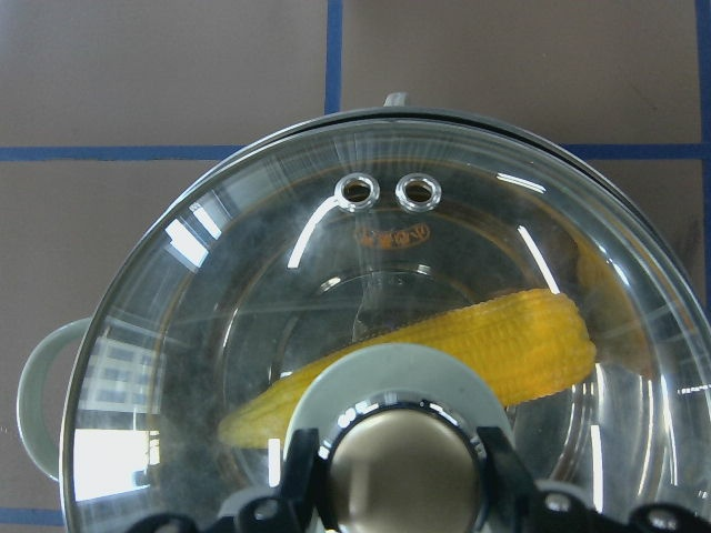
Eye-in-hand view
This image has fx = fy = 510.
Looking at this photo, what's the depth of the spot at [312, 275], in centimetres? 22.9
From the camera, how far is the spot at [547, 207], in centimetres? 20.6
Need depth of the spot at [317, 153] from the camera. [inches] 8.0
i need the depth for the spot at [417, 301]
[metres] 0.235
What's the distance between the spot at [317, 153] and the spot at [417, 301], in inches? 3.2
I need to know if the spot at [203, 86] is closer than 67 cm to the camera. Yes.
